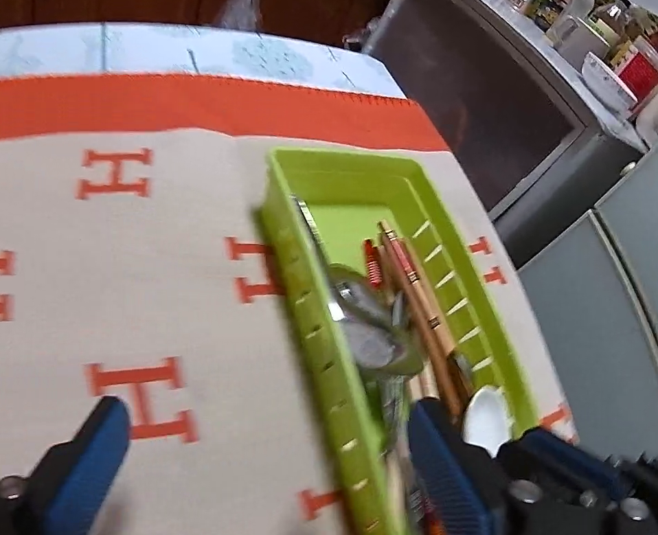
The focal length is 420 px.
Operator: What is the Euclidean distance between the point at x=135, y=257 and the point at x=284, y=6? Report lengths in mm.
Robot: Looks like 862 mm.
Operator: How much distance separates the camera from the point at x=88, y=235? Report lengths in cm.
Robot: Depth: 21.2 cm.
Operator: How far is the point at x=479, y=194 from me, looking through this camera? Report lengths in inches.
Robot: About 28.6 in from the camera.
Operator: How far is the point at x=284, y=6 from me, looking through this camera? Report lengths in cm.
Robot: Maybe 83.8 cm.
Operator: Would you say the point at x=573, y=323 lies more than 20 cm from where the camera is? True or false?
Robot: true
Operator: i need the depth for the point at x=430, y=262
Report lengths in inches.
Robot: The point at x=430, y=262 sits about 11.3 in away.
